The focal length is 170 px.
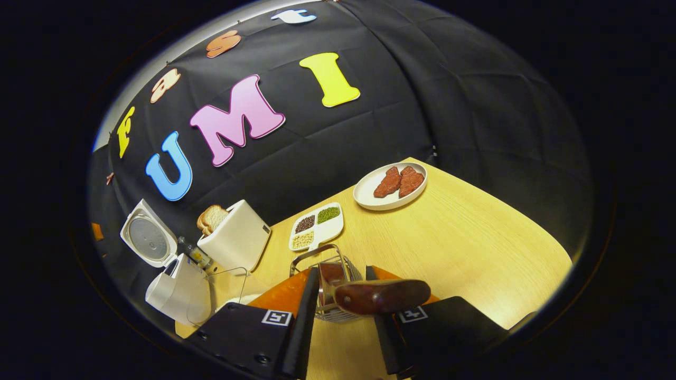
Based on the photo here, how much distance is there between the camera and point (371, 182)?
0.475 m

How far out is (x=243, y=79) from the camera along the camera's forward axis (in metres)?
0.440

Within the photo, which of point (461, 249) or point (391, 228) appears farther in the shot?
point (391, 228)

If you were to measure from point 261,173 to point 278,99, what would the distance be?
332 mm

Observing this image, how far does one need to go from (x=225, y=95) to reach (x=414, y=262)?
2.732 feet

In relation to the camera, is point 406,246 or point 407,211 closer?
point 406,246

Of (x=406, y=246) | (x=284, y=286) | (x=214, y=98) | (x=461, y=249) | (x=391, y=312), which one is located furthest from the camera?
(x=214, y=98)

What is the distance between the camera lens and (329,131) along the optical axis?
1.920 ft

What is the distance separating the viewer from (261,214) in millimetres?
659

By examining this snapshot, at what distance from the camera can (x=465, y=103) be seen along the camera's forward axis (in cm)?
40.5

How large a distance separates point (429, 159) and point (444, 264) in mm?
649

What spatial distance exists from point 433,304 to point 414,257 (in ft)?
0.572

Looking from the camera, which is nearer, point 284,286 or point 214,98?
point 284,286

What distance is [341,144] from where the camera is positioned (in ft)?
2.002

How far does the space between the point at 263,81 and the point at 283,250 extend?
2.228 ft

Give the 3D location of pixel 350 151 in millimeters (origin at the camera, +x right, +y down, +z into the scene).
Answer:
(47, -184, 625)

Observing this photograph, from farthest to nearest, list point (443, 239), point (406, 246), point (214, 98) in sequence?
1. point (214, 98)
2. point (406, 246)
3. point (443, 239)

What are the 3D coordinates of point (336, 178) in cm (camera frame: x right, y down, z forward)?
(-1.0, -6.9, 65.5)

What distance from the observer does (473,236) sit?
186 millimetres

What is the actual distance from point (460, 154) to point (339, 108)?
1.757 ft

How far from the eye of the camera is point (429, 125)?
0.620 meters

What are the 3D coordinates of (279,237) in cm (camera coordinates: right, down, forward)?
(-18.2, 15.0, 48.2)

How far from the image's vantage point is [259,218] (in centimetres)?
51.2
